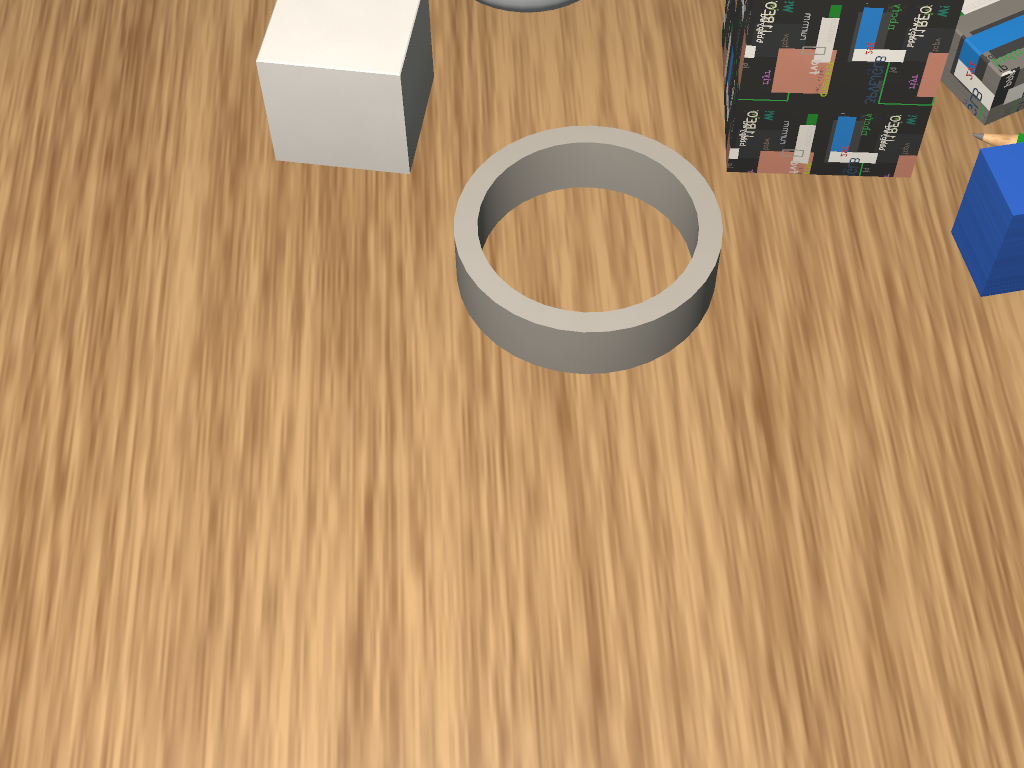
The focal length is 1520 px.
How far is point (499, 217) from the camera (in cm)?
55.4
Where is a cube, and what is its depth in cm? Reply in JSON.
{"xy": [347, 81], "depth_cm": 53.2}
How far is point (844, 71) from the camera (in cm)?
52.2
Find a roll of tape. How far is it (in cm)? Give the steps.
Pixel: (592, 168)
Edge pixels: (455, 250), (720, 250)
Span in the image = 720 − 455 = 265 px
Actual span ≈ 9.0 cm
Depth = focal length × actual span / span in the image = 1520 × 9.0 / 265 = 51.6 cm
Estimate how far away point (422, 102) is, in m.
0.577
